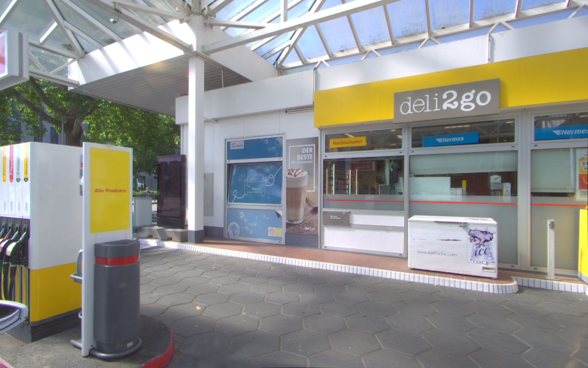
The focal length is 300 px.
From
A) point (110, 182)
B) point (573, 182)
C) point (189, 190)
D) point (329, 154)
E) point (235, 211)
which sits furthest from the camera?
point (189, 190)

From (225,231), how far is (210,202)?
3.26ft

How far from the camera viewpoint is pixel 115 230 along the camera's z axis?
2.72 meters

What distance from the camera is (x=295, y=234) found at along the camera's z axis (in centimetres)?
759

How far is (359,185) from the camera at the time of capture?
36.2 feet

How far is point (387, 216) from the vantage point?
6.57m

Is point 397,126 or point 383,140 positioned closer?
point 397,126

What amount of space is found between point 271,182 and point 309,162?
1.25 m

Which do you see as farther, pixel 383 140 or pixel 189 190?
pixel 189 190

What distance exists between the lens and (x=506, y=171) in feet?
18.3

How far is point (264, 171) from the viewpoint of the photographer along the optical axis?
8208 mm

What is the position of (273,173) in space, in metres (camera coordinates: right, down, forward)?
(-0.56, -0.42, 8.06)

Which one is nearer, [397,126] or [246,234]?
[397,126]

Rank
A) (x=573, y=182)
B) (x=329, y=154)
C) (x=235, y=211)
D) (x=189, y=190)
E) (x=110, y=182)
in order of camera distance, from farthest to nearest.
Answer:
(x=189, y=190) → (x=235, y=211) → (x=329, y=154) → (x=573, y=182) → (x=110, y=182)

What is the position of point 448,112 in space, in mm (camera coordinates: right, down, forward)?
(2899, -1400, 5671)

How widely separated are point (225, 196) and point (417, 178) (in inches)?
204

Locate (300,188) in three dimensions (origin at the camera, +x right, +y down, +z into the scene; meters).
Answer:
(0.15, -0.04, 7.54)

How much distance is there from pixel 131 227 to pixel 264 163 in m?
5.58

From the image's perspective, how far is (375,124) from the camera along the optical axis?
21.8ft

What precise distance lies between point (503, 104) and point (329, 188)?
161 inches

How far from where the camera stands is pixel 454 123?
594 centimetres

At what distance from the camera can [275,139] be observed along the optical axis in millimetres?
7917

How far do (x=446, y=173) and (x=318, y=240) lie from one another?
3.15 m
